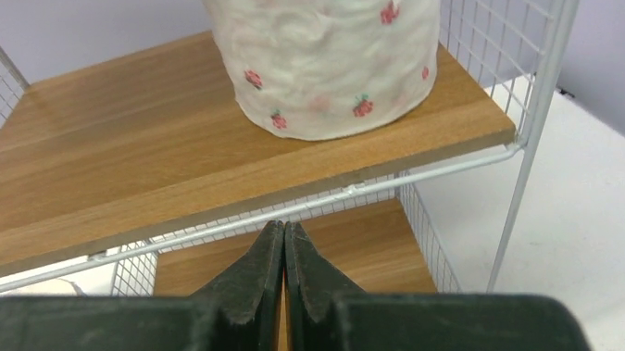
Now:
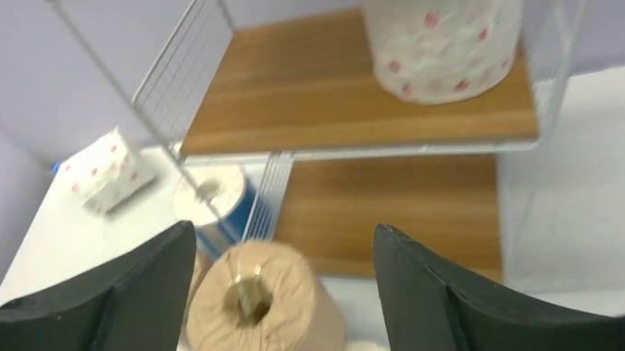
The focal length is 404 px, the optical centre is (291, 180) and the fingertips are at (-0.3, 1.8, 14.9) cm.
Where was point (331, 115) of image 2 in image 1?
[189, 167]
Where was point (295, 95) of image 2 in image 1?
[125, 150]
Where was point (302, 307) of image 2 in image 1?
out of view
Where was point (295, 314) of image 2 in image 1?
out of view
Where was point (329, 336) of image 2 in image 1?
out of view
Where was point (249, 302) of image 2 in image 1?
out of view
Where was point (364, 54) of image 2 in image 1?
[223, 78]
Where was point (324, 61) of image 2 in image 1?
[165, 97]
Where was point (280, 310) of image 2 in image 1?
out of view
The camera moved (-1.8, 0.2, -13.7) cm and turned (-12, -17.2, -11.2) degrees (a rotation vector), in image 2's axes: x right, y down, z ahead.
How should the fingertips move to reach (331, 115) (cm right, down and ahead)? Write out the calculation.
Match in image 1: (189, 167)
Lens distortion: small
With the camera's turn undone = (189, 167) rotated by (12, 17.2, 11.2) degrees = (324, 74)
Shift in y = 74 − 115 = -41 px
Pixels from centre = 74 − 180 = -106 px
Depth = (focal length × move down − pixels from centre × move ahead) ÷ shift = (404 × 0.2 − (-106) × (-13.7)) ÷ (-41) = (80.8 − 1452.2) ÷ (-41) = -1371.4 ÷ (-41) = 33.4 cm
Right of the camera = (x − centre x) × depth ÷ focal length = (331 − 291) × 33.4 ÷ 404 = 3.3 cm
Down from the camera = (y − centre y) × depth ÷ focal length = (115 − 180) × 33.4 ÷ 404 = -5.4 cm
Offset = (right, down, depth) − fingertips = (3.3, -5.4, 33.4) − (-0.3, 1.8, 14.9) = (3.6, -7.2, 18.5) cm
Between the fingers? no
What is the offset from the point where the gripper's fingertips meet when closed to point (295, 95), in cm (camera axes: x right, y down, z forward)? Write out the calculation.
Match in image 1: (125, 150)
Lens distortion: small
With the camera's turn undone = (125, 150) rotated by (12, 17.2, 11.2) degrees = (267, 48)
Shift in y = 48 − 95 = -47 px
Pixels from centre = 48 − 180 = -132 px
Depth = (focal length × move down − pixels from centre × move ahead) ÷ shift = (404 × 0.2 − (-132) × (-13.7)) ÷ (-47) = (80.8 − 1808.4) ÷ (-47) = -1727.6 ÷ (-47) = 36.8 cm
Right of the camera = (x − centre x) × depth ÷ focal length = (295 − 291) × 36.8 ÷ 404 = 0.4 cm
Down from the camera = (y − centre y) × depth ÷ focal length = (95 − 180) × 36.8 ÷ 404 = -7.7 cm
Offset = (right, down, depth) − fingertips = (0.4, -7.7, 36.8) − (-0.3, 1.8, 14.9) = (0.7, -9.5, 21.9) cm
Between the fingers? no
